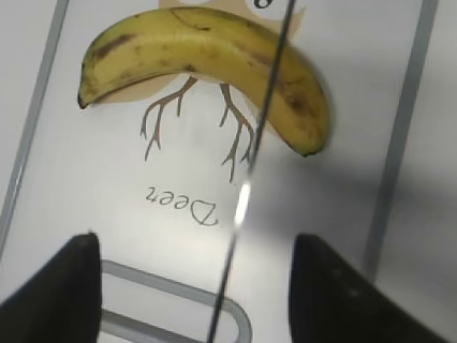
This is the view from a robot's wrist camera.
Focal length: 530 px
How far ahead of the fingertips is the banana, measured along the gripper's pointing direction?
17.1 centimetres.
pointing at the banana: required horizontal and vertical move
Right by 1.3 centimetres; up by 2.1 centimetres.
